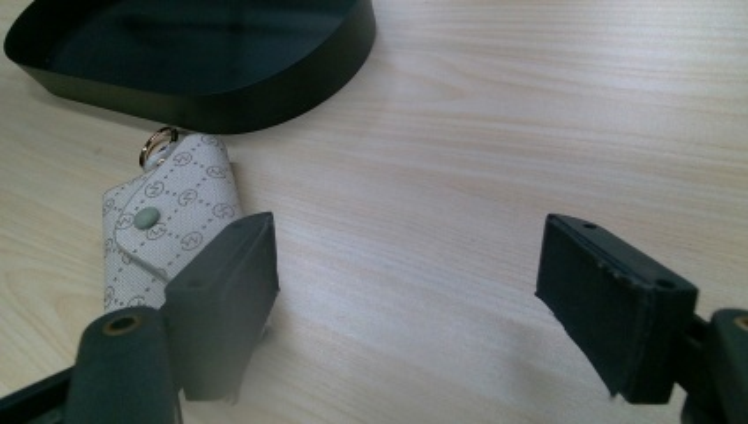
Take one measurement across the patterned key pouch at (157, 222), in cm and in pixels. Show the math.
Physical size ≈ 7.7 cm
Edge pixels: (106, 280), (224, 147)
Size in pixels = √((224 − 106)² + (280 − 147)²) = 178 px
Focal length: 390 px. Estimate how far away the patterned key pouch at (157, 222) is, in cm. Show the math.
Depth = focal length × physical size / size in pixels = 390 × 7.7 / 178 = 16.9 cm
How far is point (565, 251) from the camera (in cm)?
8.6
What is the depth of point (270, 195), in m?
0.188
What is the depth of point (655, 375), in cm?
6.6
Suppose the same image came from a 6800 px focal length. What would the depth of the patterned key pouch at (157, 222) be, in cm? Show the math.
Depth = focal length × physical size / size in pixels = 6800 × 7.7 / 178 = 294.2 cm
